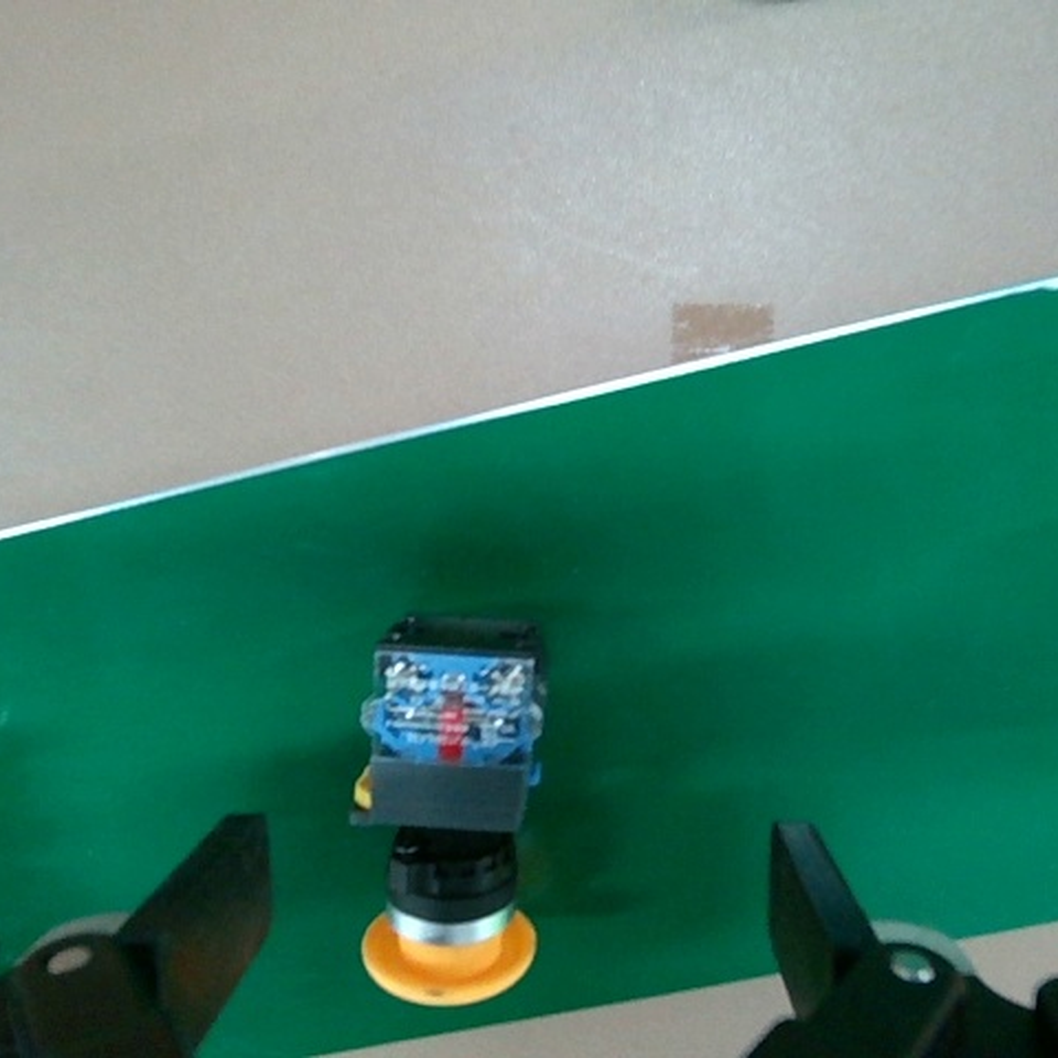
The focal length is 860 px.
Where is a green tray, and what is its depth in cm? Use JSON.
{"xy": [821, 571], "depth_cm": 18.9}
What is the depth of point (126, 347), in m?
0.26
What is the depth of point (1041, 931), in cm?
28.4
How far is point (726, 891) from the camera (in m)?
0.20
